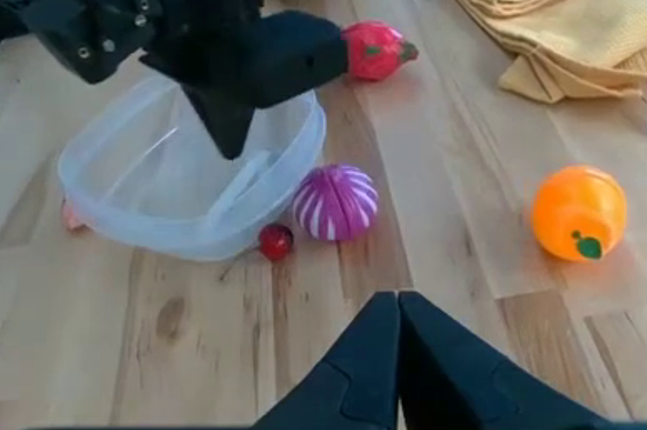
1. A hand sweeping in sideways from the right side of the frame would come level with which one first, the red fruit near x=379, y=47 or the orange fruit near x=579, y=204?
The orange fruit.
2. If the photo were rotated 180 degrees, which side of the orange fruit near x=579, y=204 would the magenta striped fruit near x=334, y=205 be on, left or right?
Right.
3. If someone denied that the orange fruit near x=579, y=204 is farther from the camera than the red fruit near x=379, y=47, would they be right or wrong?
Right.
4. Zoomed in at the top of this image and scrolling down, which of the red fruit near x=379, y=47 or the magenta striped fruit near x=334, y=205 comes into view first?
The red fruit.
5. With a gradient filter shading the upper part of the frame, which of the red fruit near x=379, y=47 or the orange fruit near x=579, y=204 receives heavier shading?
The red fruit.
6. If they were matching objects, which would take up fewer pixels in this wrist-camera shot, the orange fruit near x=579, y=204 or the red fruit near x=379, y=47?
The red fruit.
